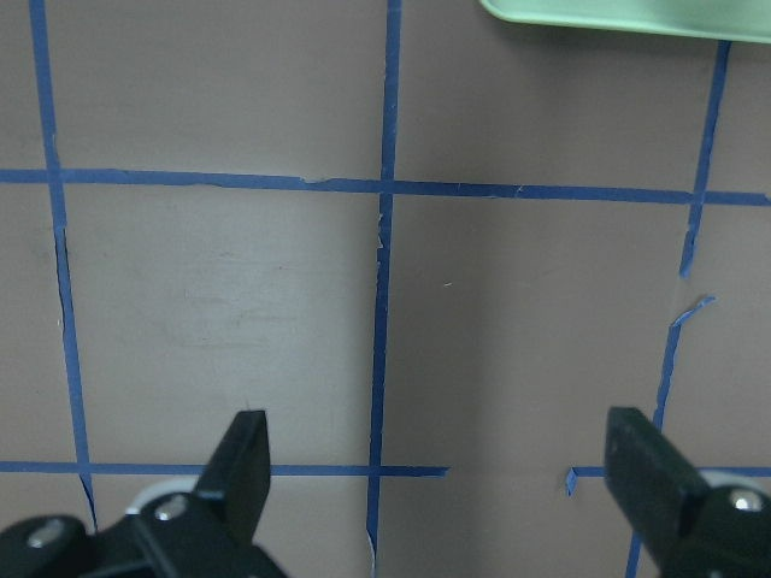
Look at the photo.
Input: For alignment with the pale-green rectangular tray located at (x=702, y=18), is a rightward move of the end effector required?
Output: yes
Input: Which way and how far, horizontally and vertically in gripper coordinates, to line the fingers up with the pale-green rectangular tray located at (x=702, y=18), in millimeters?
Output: right 200, up 175
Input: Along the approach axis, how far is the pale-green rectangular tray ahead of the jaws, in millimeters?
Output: 284
